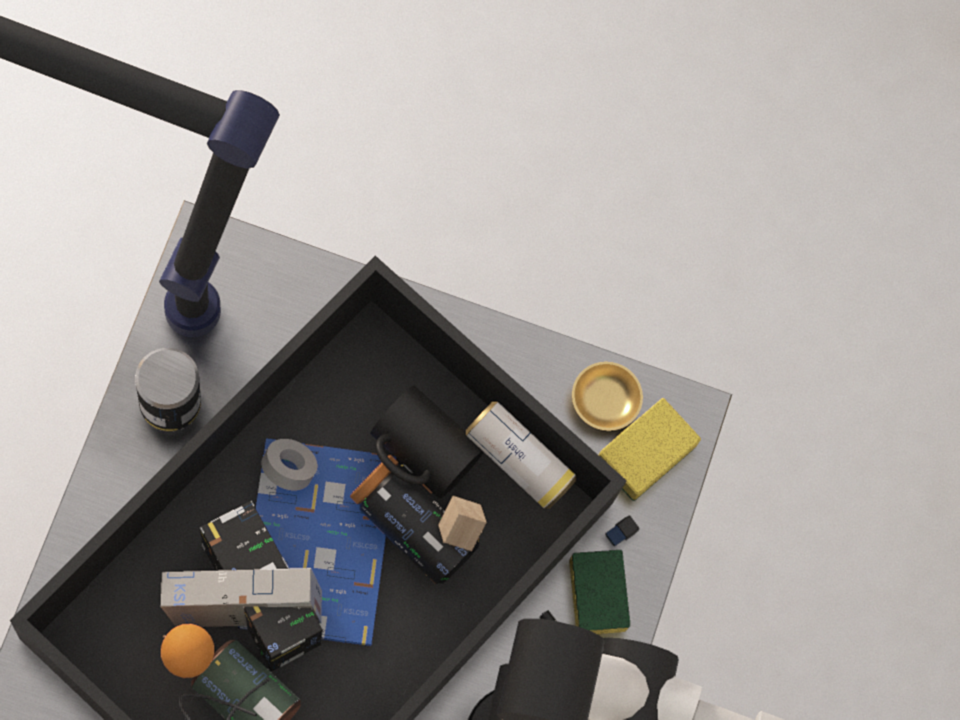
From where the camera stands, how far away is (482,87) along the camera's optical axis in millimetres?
3958

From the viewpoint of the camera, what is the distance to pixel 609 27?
13.157ft

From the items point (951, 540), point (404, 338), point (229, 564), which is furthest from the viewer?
point (951, 540)

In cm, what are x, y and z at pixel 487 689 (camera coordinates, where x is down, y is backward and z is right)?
(38.8, -283.4, 0.9)

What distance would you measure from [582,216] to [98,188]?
0.78 metres

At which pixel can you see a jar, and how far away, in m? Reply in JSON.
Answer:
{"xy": [410, 521], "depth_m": 2.796}

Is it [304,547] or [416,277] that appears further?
[416,277]

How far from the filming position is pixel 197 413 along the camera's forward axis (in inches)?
113.64

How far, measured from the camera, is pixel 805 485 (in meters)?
3.81

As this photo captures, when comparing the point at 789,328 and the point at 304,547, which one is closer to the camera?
the point at 304,547

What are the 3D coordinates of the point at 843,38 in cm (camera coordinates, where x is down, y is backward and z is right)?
(-54.0, -404.3, 61.1)

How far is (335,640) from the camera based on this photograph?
9.286 ft

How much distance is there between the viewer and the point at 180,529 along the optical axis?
9.360 ft

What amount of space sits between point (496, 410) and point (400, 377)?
17.8 cm

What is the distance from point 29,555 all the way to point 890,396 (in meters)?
1.38

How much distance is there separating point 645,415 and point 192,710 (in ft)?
2.11

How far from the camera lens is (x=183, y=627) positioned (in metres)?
2.71

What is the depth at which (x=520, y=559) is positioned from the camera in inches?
113.37
